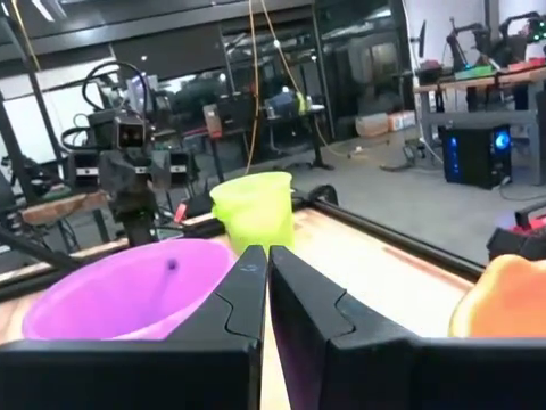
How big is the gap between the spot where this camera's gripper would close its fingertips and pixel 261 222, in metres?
0.498

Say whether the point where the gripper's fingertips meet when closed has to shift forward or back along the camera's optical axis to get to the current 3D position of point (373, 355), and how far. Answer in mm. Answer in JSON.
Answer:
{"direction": "back", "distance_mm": 59}

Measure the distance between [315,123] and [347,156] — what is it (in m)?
0.584

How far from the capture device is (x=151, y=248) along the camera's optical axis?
15.01 inches

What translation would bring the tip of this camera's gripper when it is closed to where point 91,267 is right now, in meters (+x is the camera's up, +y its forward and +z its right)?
(-0.045, 0.249, -0.184)

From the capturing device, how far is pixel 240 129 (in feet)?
13.292

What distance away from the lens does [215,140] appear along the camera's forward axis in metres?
3.951

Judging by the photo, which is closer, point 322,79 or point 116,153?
point 116,153

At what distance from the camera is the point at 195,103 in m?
3.883

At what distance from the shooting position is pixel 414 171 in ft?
12.002

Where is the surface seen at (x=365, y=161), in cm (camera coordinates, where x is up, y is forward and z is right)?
(50.4, 434.9, 104.8)

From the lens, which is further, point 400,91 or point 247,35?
point 400,91

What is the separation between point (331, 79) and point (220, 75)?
1449 millimetres

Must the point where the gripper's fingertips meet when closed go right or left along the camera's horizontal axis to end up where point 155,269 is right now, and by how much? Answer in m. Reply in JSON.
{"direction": "left", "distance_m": 0.125}

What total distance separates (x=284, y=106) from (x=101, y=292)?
4.095 metres

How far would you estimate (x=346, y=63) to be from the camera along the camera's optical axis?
15.149 ft

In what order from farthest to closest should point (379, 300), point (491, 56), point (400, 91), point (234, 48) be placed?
point (400, 91), point (234, 48), point (491, 56), point (379, 300)

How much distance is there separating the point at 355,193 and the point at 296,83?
1.682 m

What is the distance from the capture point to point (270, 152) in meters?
4.415

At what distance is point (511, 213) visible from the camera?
7.929ft

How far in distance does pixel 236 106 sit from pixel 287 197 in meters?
3.567

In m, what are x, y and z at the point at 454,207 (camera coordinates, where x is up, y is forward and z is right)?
(-0.018, 2.655, 1.237)

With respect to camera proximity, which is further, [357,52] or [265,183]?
[357,52]

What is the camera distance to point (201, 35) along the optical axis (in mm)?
3810

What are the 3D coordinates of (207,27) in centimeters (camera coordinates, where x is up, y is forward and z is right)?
(186.3, 381.7, -69.1)

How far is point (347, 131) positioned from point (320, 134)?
0.404 m

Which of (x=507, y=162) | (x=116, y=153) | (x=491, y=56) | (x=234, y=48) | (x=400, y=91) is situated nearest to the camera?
(x=116, y=153)
